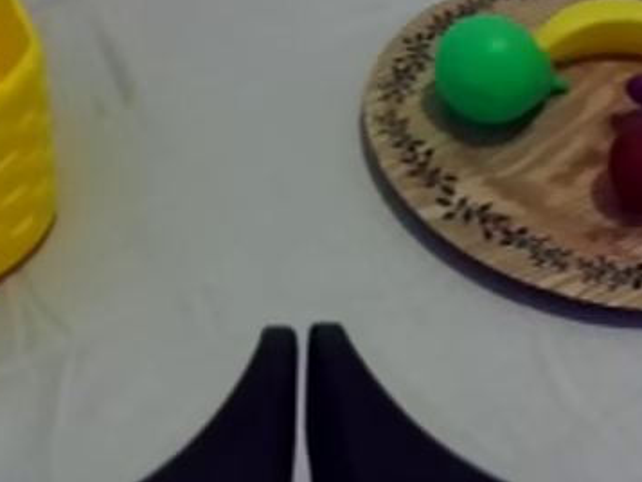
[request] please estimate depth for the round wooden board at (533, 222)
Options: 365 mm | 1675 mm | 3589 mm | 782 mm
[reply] 365 mm
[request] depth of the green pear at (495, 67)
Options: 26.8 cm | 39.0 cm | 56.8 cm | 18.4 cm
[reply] 39.0 cm
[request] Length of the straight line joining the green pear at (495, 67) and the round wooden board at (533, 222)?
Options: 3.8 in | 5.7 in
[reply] 3.8 in
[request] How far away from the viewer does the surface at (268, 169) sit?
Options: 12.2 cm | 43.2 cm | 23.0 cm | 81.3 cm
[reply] 43.2 cm
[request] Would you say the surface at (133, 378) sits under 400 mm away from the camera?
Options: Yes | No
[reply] Yes
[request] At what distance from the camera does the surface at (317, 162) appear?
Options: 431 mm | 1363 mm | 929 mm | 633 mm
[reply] 431 mm
